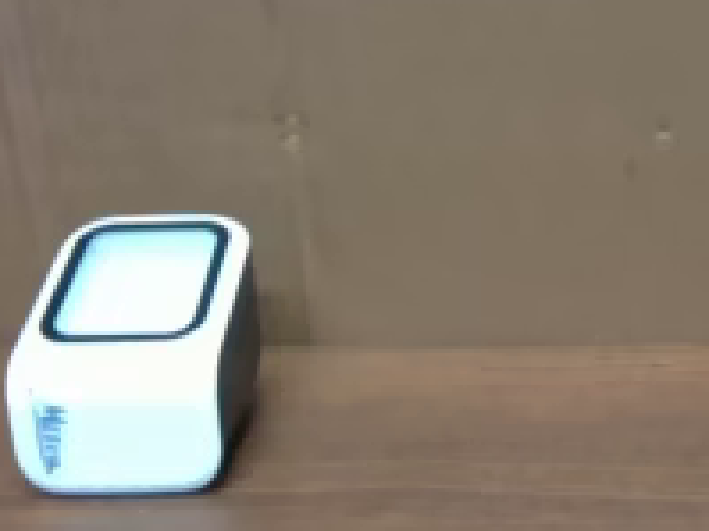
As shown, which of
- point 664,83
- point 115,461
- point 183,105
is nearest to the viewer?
point 115,461

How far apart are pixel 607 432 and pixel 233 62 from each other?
27.2 cm

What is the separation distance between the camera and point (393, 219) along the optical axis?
2.098 feet

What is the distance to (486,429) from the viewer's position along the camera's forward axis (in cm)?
54.7

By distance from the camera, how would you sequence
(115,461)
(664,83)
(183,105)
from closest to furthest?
1. (115,461)
2. (664,83)
3. (183,105)

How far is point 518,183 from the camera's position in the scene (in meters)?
0.617

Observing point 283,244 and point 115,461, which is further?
point 283,244

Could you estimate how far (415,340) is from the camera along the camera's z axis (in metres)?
0.661

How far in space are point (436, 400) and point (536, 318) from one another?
3.59 inches

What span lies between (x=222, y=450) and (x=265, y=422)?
0.066 m

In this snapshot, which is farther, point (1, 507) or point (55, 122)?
point (55, 122)

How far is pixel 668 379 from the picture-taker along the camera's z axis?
0.579 meters

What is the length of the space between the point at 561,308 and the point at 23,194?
0.300 m

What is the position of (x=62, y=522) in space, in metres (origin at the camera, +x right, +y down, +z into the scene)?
(-0.120, 0.109, 0.510)

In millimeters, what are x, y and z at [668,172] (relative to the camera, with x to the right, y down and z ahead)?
(164, -49, 597)

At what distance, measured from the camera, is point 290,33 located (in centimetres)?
61.9

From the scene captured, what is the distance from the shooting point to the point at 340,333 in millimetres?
670

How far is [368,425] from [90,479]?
0.127 meters

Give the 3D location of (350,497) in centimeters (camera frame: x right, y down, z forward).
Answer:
(-0.1, 10.0, 50.2)

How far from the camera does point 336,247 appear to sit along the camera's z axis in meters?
0.653

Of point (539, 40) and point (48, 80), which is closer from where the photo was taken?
point (539, 40)

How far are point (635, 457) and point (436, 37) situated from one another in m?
0.238

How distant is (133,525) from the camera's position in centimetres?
50.0
